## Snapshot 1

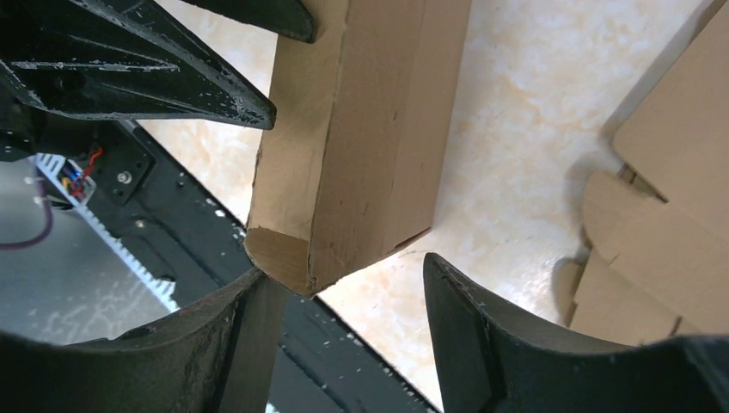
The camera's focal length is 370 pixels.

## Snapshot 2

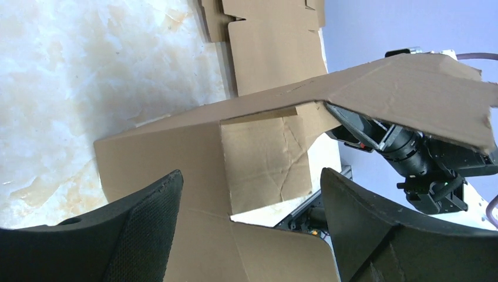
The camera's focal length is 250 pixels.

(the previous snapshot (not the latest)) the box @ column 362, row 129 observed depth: 0.121 m
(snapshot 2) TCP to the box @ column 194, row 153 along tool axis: 0.021 m
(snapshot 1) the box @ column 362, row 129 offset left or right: right by 0.003 m
